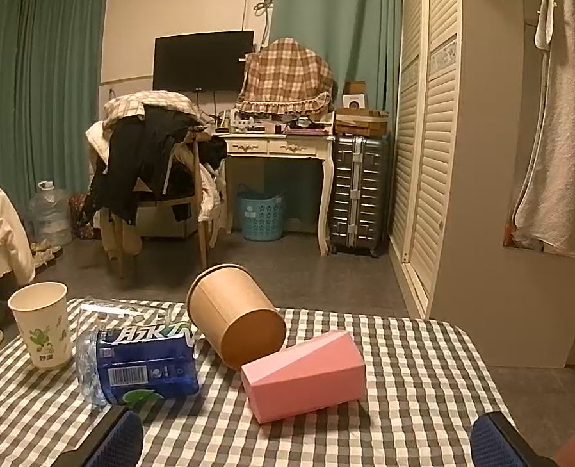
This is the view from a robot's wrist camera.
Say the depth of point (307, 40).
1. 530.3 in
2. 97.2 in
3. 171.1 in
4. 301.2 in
2.
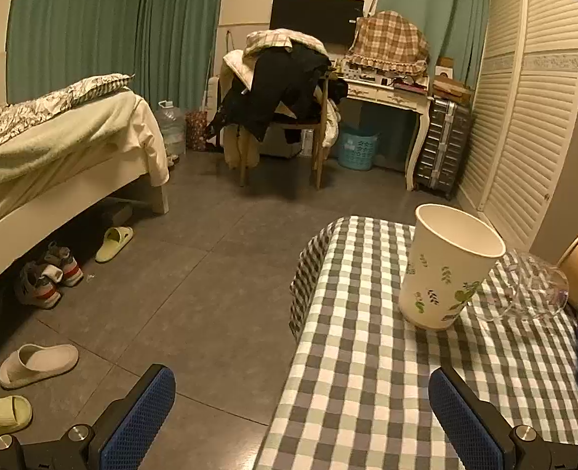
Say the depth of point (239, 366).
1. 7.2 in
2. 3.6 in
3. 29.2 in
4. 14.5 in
3.
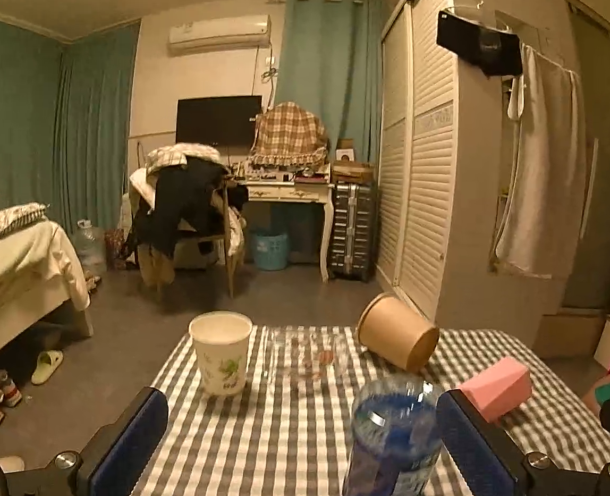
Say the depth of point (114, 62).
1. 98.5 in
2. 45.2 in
1.
